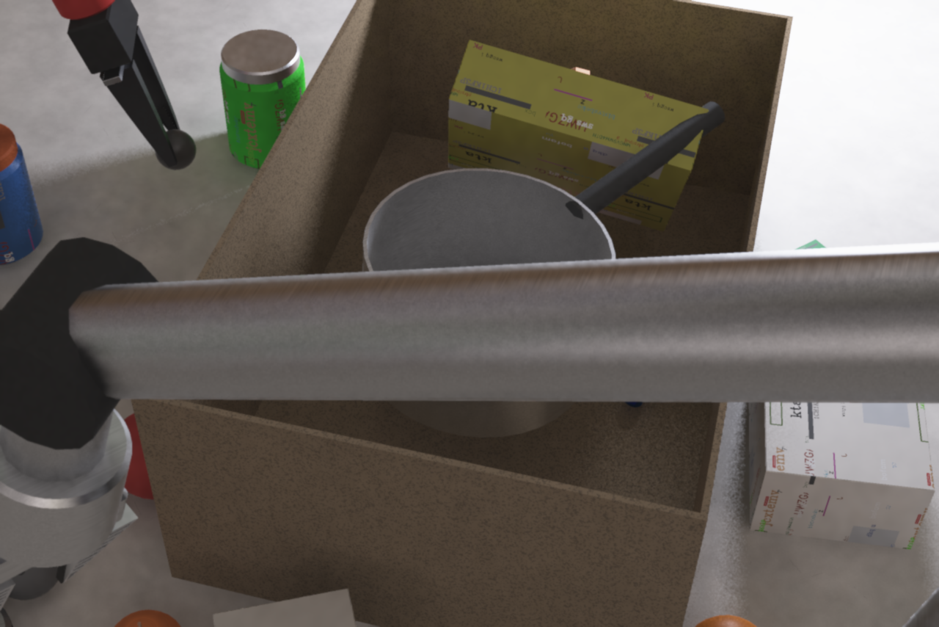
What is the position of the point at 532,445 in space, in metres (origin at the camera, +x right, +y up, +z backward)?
(0.055, -0.115, -1.223)

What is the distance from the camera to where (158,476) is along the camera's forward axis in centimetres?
102.8

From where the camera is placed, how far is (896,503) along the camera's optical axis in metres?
1.117

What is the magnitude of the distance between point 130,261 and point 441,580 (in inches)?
19.21

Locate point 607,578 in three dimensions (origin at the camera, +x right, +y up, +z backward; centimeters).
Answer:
(9.6, -18.4, -97.4)

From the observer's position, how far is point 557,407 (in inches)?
44.26

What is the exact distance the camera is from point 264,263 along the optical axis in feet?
3.884

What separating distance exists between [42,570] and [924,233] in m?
0.912

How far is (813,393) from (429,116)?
3.615 feet

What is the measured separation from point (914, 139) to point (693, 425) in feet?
1.664

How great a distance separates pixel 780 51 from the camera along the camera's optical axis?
1321mm

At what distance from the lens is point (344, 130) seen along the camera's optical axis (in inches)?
52.91

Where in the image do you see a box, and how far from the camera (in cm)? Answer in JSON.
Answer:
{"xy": [565, 129], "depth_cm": 120.7}

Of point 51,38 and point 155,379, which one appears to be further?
point 51,38

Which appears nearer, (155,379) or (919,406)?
(155,379)

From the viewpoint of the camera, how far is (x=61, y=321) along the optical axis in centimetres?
58.0

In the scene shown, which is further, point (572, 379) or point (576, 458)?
point (576, 458)

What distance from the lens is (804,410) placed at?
115.6cm
